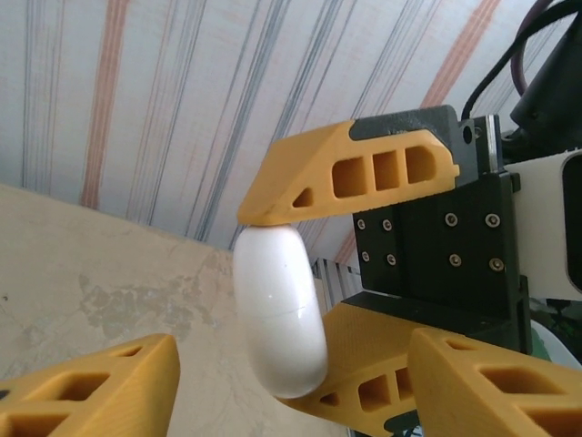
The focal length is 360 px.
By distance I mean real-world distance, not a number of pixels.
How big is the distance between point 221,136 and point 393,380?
0.578 m

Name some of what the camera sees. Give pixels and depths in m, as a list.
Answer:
- glossy white charging case [280, 300]: 0.080 m

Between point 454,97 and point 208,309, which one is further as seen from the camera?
point 454,97

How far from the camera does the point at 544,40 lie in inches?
22.81

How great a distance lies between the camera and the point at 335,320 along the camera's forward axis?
0.144m

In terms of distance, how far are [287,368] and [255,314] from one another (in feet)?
0.047

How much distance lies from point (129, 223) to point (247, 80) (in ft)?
1.062

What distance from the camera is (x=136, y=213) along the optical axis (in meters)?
0.702

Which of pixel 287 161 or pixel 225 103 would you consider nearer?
pixel 287 161

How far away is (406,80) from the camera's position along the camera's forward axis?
0.598 metres

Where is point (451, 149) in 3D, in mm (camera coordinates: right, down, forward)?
(51, -21, 110)

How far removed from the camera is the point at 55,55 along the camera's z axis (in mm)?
556

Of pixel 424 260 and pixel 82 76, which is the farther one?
pixel 82 76

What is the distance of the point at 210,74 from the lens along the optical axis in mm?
581

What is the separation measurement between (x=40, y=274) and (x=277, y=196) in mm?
510

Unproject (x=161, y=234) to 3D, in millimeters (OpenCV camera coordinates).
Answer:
(-226, 33, 637)

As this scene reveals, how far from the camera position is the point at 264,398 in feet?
1.478

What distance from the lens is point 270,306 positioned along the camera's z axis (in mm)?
80
